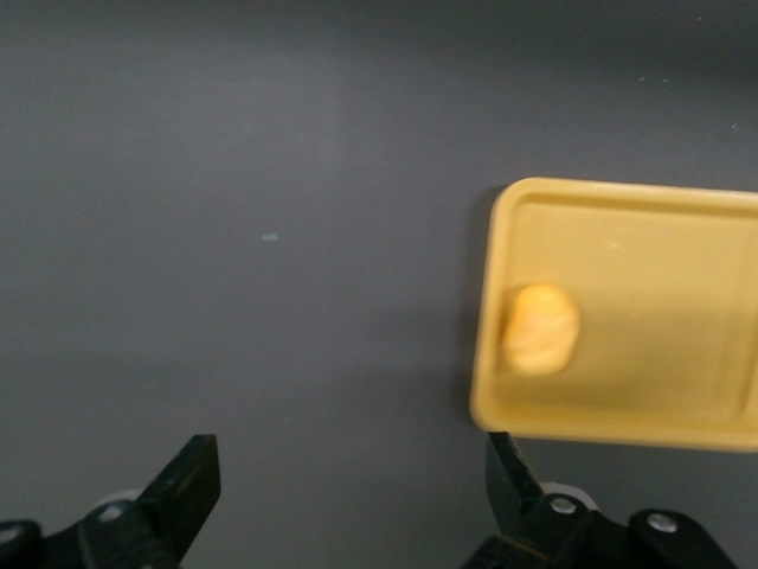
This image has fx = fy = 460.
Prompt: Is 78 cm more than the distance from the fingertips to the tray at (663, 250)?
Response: Yes.

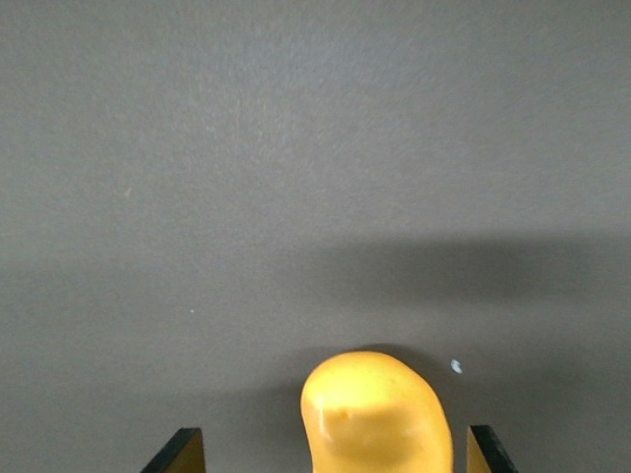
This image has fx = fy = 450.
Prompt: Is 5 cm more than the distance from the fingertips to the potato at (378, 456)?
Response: Yes.

